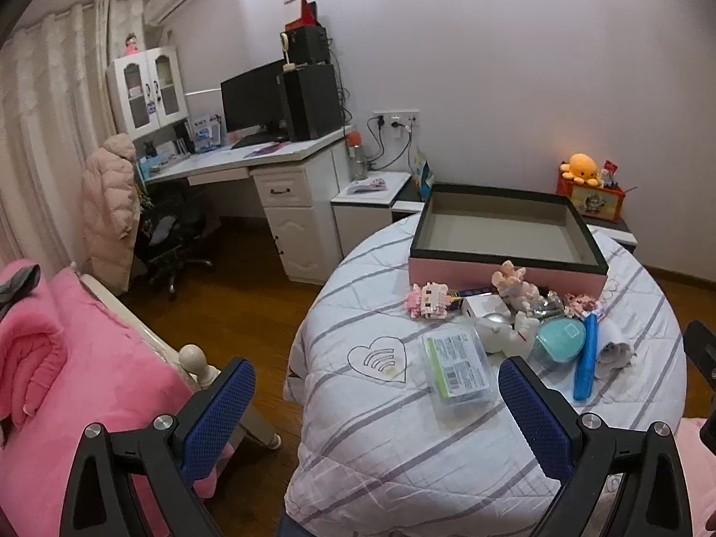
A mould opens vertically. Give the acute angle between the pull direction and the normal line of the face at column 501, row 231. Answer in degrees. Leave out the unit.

1

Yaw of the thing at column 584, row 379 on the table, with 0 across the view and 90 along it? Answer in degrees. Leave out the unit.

61

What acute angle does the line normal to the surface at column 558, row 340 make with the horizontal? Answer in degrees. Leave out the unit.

84

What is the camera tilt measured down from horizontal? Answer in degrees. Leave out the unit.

37

